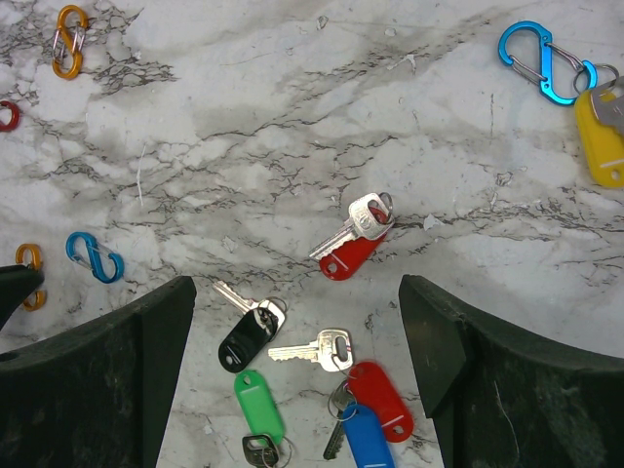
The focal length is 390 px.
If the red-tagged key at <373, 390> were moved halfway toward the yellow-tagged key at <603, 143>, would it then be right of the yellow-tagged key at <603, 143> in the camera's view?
no

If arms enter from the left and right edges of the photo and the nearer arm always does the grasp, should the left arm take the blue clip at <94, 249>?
yes

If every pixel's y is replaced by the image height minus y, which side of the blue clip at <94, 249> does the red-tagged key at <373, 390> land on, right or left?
right

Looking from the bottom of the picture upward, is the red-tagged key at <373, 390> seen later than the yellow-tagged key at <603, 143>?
no

